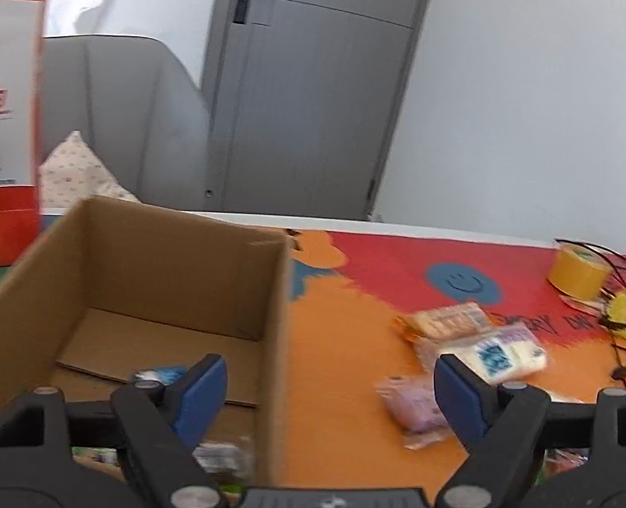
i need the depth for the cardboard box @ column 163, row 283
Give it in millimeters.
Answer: The cardboard box @ column 163, row 283 sits about 324 millimeters away.
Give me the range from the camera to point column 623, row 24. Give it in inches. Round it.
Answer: About 32 inches.
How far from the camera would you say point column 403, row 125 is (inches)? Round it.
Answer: Close to 76 inches.
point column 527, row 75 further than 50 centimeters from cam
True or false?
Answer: True.
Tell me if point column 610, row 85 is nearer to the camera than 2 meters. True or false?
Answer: True.
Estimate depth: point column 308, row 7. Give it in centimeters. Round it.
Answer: I'd estimate 166 centimeters.
